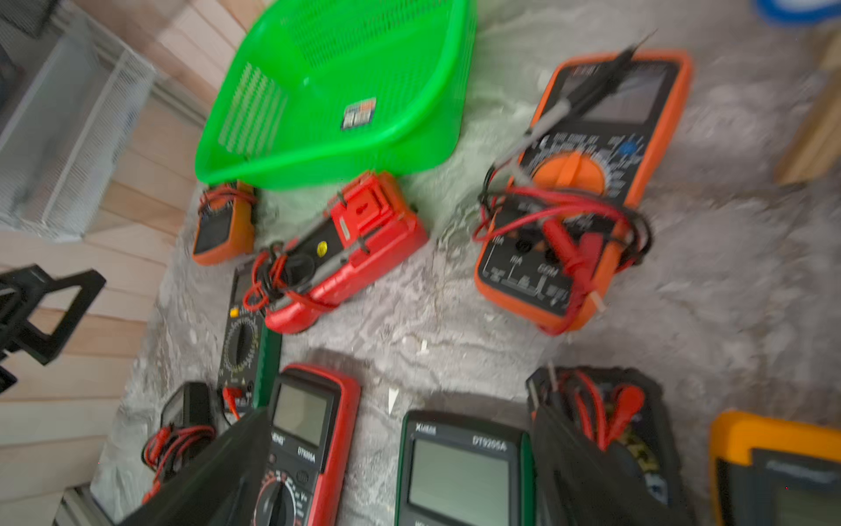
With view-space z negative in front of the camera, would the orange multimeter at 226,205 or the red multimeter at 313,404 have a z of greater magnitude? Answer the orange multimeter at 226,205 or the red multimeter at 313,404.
the orange multimeter
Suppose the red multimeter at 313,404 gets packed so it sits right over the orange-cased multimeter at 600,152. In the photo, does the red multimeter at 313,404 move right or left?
right
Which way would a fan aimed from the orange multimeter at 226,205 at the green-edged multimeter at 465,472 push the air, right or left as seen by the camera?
right
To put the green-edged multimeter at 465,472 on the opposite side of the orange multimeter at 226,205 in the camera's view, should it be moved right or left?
left
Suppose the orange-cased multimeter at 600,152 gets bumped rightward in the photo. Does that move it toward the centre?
no
